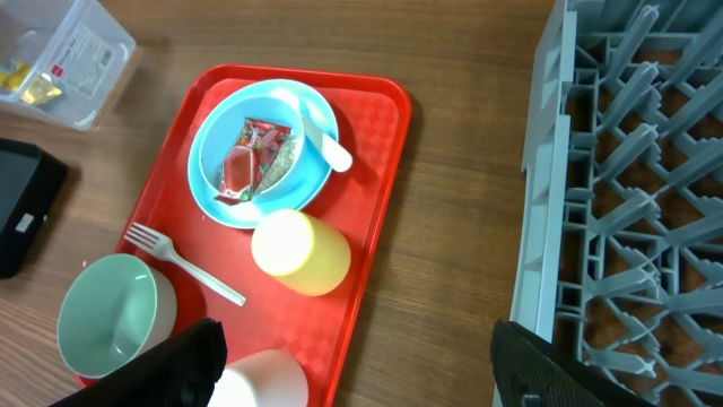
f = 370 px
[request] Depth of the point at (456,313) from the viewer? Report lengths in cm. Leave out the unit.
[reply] 33.1
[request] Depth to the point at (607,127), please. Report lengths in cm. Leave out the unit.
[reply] 33.7
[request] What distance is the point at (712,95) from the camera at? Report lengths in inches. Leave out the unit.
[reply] 11.0
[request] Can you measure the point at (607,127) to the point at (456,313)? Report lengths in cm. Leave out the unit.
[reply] 22.2
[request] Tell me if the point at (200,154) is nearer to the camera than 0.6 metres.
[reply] Yes
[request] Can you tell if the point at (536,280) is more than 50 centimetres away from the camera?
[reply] No
